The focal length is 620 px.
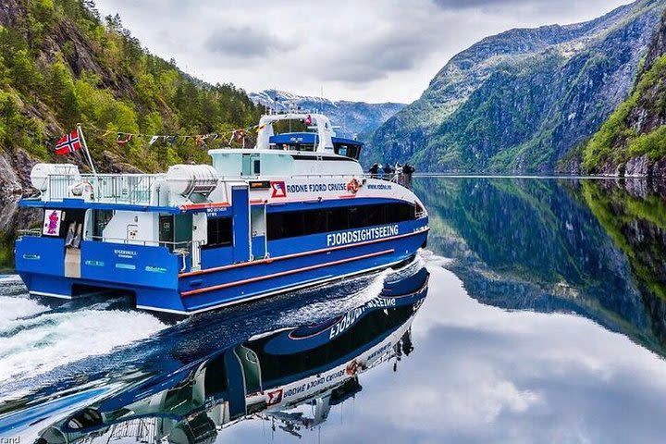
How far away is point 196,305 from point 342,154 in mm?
10876

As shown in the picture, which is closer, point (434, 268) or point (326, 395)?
point (326, 395)

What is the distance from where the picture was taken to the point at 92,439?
401 inches

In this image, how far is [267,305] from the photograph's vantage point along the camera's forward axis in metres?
19.2

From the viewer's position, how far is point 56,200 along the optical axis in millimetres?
18422

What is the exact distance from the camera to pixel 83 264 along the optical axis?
56.4ft

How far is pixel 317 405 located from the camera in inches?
486

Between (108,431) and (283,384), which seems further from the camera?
(283,384)

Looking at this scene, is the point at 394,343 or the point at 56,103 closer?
the point at 394,343

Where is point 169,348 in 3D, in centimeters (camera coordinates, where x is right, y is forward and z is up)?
(-387, 1473, -299)

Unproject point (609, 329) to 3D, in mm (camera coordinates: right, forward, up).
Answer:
(8020, 18062, -3130)

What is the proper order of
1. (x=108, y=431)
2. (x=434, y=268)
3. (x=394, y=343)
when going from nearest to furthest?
(x=108, y=431), (x=394, y=343), (x=434, y=268)

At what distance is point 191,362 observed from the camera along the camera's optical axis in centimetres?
1392

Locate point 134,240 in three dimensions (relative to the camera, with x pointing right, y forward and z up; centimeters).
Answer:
(-548, 1719, -52)

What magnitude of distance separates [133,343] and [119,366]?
5.41 ft

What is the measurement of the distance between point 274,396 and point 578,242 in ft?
90.6

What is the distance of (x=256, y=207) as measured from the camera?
768 inches

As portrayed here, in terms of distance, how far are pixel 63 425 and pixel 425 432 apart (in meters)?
6.32

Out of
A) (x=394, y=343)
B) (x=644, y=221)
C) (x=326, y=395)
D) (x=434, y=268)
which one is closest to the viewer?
(x=326, y=395)

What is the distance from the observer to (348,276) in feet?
77.6

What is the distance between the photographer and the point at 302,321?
17641mm

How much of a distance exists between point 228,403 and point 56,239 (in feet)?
28.9

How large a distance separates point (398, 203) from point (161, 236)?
12.0 metres
